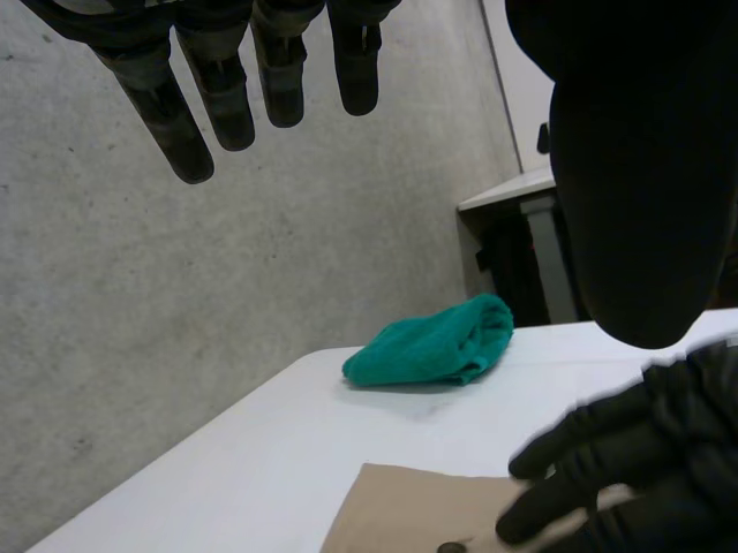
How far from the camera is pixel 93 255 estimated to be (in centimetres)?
61.6

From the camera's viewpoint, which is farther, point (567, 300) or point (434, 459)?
point (567, 300)

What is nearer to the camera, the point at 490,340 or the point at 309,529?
the point at 309,529

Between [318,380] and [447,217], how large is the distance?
1048 mm

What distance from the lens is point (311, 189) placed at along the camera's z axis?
3.367ft

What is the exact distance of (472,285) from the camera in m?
1.735

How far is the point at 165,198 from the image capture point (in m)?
0.718

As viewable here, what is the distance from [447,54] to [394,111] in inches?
26.72

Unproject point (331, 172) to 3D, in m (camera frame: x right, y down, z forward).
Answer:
(-0.094, -0.263, 1.099)

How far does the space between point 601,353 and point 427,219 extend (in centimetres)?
99.7

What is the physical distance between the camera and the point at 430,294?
1.436 metres

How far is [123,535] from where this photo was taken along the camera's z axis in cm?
46.9

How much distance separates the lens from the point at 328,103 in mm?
1125

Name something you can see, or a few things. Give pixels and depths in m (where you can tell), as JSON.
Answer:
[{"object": "green cloth", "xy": [432, 346], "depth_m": 0.556}, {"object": "tan garment", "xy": [403, 513]}]

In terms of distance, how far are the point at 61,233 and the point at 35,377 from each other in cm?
18.4

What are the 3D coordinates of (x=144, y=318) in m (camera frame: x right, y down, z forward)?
(-0.330, 0.056, 0.660)

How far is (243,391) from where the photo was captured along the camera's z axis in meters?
0.788
